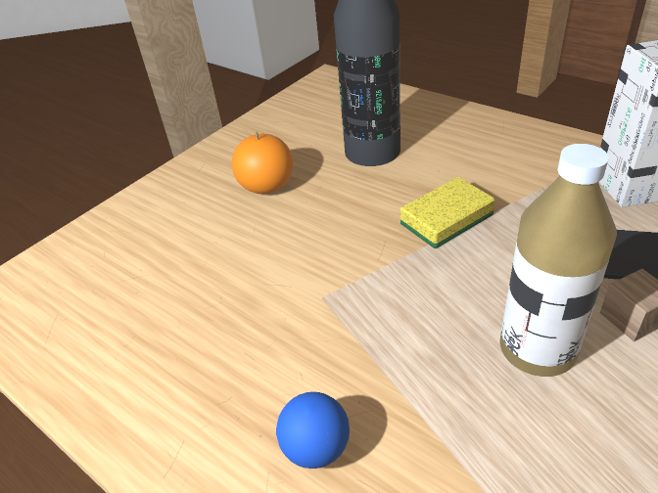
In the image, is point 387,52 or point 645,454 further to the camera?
point 387,52

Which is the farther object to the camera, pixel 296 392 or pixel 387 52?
pixel 387 52

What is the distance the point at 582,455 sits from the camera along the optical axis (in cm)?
43.8

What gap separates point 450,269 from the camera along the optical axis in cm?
60.0

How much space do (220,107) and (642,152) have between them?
2.272 meters

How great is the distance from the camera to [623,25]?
7.634 feet

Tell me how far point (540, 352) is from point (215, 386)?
282 millimetres

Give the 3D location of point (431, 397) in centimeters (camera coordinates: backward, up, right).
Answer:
(-48.8, -12.8, 8.7)

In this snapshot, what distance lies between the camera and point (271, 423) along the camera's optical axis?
1.597ft

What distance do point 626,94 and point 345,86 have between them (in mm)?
312

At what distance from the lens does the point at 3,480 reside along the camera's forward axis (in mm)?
1350

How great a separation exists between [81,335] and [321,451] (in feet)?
0.974

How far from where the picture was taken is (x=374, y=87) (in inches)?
26.99

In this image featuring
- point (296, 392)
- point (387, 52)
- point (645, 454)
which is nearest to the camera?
point (645, 454)

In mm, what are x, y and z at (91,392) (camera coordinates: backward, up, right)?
(-527, -133, -216)

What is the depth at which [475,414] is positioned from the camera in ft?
1.551

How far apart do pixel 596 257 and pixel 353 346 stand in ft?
0.757

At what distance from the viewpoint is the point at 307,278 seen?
61.3 cm

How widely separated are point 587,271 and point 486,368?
0.455 ft

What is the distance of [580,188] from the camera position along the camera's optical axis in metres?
0.387

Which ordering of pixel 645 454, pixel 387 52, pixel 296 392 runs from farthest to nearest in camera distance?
1. pixel 387 52
2. pixel 296 392
3. pixel 645 454

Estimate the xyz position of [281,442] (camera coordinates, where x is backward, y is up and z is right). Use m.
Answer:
(-0.431, -0.147, -0.035)
